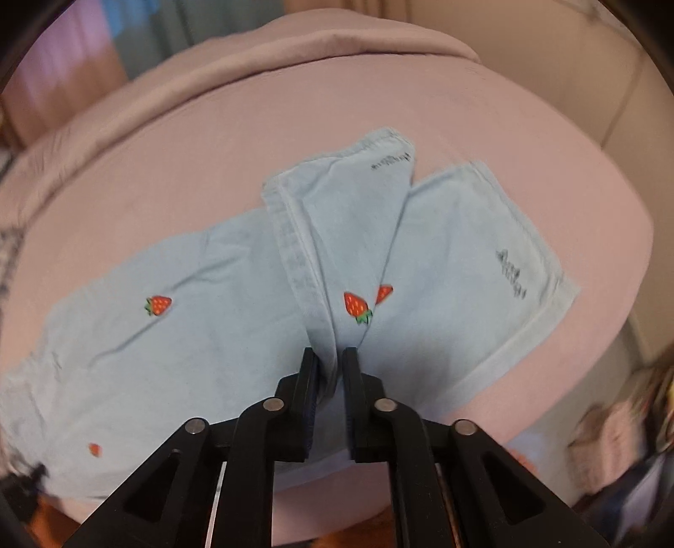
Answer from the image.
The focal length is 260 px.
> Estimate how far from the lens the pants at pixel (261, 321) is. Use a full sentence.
The pants at pixel (261, 321) are at a depth of 0.15 m.
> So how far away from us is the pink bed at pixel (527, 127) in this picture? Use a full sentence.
By my estimate, the pink bed at pixel (527, 127) is 0.25 m from the camera.
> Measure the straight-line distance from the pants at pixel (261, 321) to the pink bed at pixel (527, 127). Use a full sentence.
In the real scene, the pants at pixel (261, 321) and the pink bed at pixel (527, 127) are separated by 0.43 m, point to point.
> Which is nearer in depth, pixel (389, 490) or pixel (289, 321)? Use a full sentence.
Measured from the camera, the closer of pixel (389, 490) and pixel (289, 321) is pixel (389, 490).
